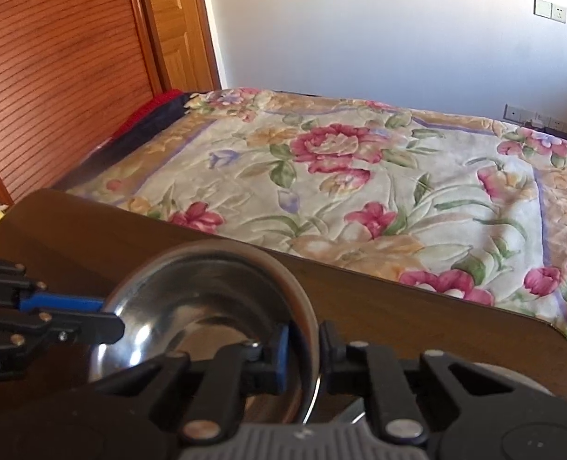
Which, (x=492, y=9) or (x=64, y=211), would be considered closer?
(x=64, y=211)

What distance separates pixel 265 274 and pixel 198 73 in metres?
2.125

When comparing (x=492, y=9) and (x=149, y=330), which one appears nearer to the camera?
(x=149, y=330)

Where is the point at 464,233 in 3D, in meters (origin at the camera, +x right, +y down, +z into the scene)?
(0.346, 0.003, 0.596)

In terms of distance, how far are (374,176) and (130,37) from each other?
3.025ft

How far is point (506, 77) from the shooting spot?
4.225 ft

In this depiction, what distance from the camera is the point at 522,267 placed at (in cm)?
51.0

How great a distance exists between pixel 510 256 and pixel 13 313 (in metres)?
0.677

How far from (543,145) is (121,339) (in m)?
1.068

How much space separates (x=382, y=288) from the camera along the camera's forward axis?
0.684 ft

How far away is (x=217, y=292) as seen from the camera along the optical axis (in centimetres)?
16.6

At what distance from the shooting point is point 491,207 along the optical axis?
0.637m

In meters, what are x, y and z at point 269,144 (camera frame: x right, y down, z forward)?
(-0.040, -0.238, 0.940)

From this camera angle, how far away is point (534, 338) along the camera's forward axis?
158mm

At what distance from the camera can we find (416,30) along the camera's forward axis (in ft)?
4.541

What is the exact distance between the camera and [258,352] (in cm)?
9.5

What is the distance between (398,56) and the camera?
1.522 metres

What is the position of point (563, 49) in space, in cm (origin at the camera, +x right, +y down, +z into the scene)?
(127.0, -87.4, 102.4)

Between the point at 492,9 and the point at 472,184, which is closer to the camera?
the point at 472,184

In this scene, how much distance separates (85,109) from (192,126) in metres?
0.362

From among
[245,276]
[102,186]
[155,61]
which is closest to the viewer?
[245,276]

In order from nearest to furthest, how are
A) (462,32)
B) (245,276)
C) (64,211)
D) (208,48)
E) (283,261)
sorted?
(245,276) → (283,261) → (64,211) → (462,32) → (208,48)

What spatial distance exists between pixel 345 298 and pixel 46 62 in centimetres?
103.2
